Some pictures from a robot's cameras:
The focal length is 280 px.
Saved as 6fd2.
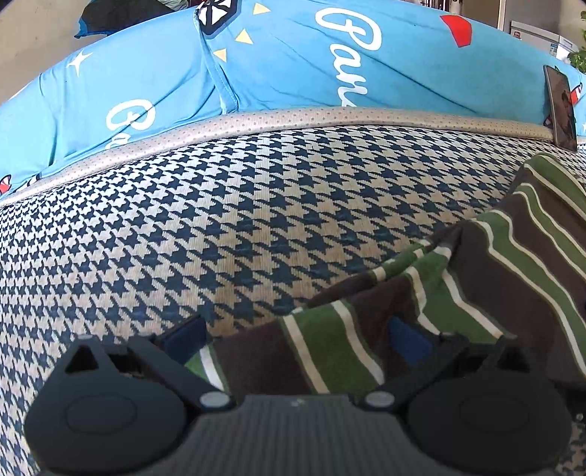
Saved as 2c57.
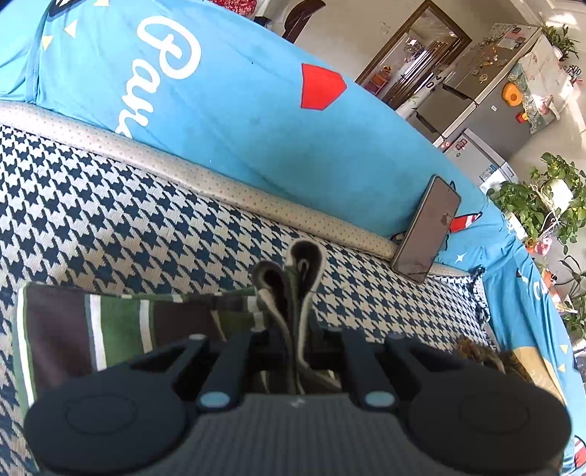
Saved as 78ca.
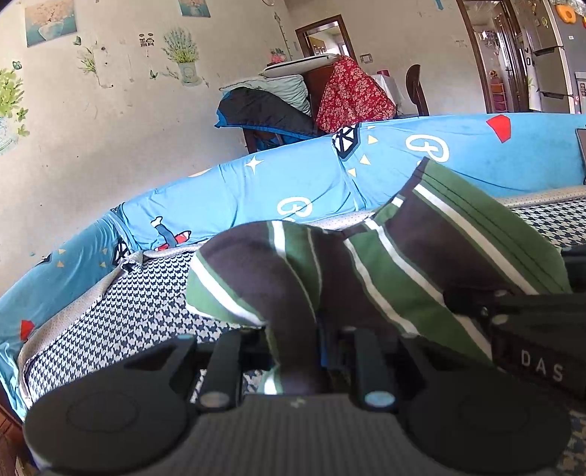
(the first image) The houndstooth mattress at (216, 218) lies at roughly 21.5cm from the camera.
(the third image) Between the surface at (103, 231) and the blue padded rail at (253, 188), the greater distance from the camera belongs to the surface at (103, 231).
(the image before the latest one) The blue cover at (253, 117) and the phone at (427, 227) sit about 29.4cm from each other.
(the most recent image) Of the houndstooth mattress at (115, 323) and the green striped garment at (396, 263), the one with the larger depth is the houndstooth mattress.
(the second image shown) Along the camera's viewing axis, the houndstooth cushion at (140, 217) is 21.8cm out.
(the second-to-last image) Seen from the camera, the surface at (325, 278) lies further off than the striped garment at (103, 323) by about 17.8cm.
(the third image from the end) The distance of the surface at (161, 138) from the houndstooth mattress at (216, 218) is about 17.0cm.
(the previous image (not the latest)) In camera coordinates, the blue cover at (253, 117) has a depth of 28.1cm.
